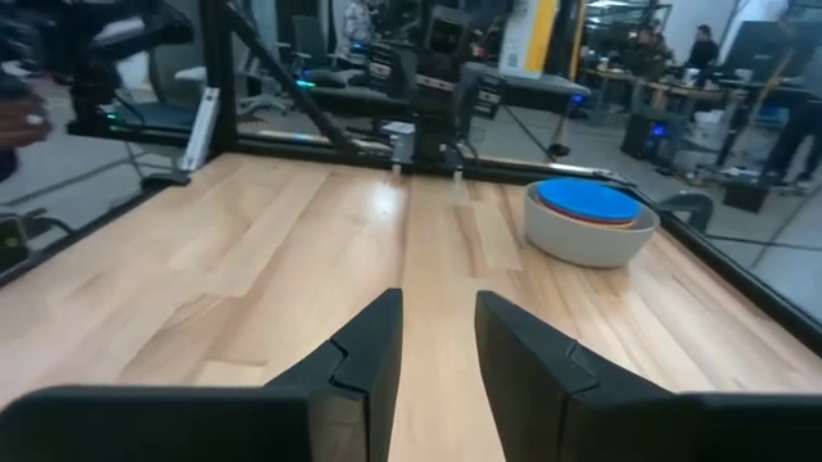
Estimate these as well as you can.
The gap from the gripper tips to the light blue bowl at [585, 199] is around 17.6 inches.
